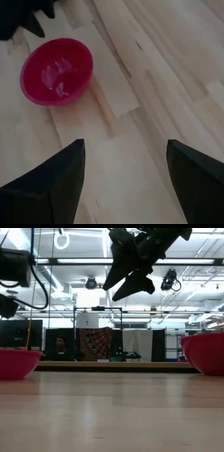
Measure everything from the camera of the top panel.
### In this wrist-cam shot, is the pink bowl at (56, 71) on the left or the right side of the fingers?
With the gripper as reference, the pink bowl at (56, 71) sits to the left.

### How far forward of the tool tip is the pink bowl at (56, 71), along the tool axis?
The approach depth from the fingertips to the pink bowl at (56, 71) is about 0.27 m.

